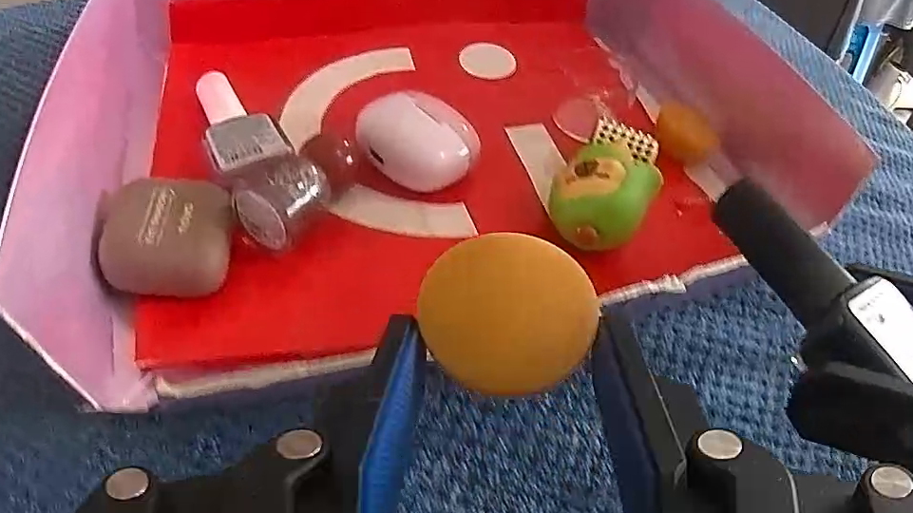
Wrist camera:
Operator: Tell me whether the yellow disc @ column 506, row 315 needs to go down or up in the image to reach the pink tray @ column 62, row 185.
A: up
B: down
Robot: A
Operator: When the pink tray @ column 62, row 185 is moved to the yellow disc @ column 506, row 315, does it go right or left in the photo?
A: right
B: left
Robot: A
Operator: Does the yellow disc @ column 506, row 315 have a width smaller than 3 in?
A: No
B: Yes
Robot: B
